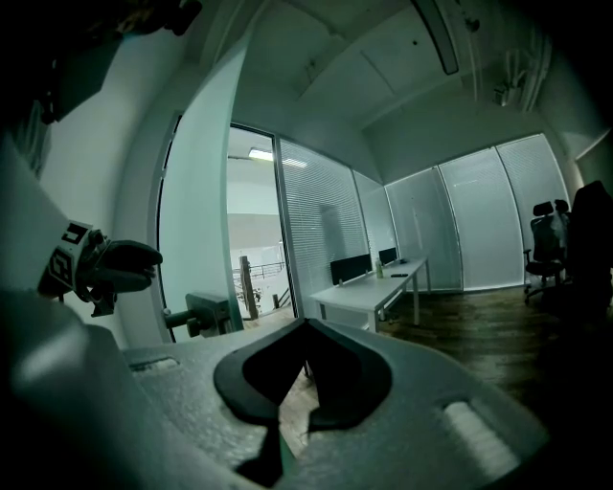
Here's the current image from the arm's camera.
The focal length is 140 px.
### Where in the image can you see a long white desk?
[369, 286]

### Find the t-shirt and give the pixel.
I'd need a view that shows the t-shirt, and this one doesn't.

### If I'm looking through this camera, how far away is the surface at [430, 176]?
199 centimeters.

